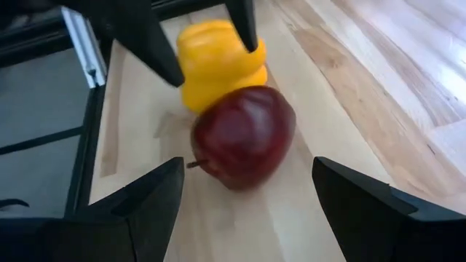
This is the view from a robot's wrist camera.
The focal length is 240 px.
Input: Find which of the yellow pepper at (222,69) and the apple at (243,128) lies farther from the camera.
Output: the yellow pepper
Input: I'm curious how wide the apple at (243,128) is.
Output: 5.8 centimeters
